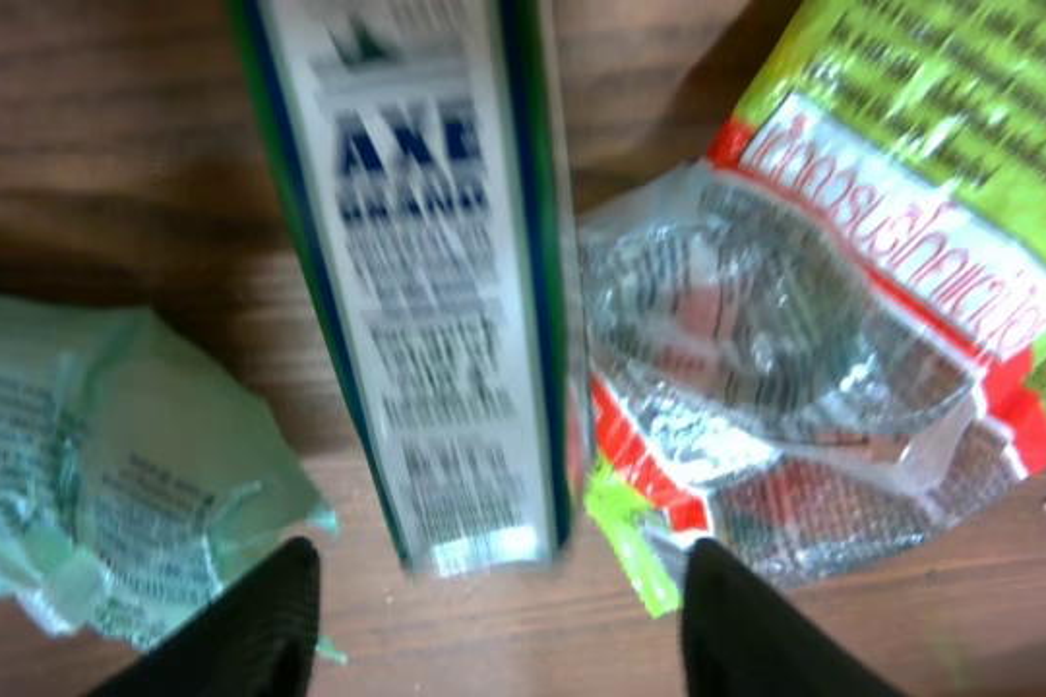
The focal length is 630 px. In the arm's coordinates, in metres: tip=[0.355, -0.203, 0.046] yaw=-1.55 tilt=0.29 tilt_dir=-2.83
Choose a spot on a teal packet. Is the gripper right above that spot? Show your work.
Teal packet: pixel (92, 484)
Where the gripper would land: (484, 554)
Offset right in the picture ≈ -0.059 m
Offset up in the picture ≈ 0.010 m
Picture right, in the arm's axes = (cos(yaw), sin(yaw)) = (cos(-1.55), sin(-1.55)) = (0.021, -1.000)
Picture up, in the arm's axes = (-sin(yaw), cos(yaw)) = (1.000, 0.021)
Move = offset right · picture right + offset up · picture up = -0.059 · (0.021, -1.000) + 0.010 · (1.000, 0.021) = (0.009, 0.059) m
New position = tip + move = (0.355, -0.203) + (0.009, 0.059) = (0.364, -0.144) m
Length of the move = √(0.009² + 0.059²) = 0.060 m
Lined up (within 0.02 m)? 0.060 ≥ 0.02, so no
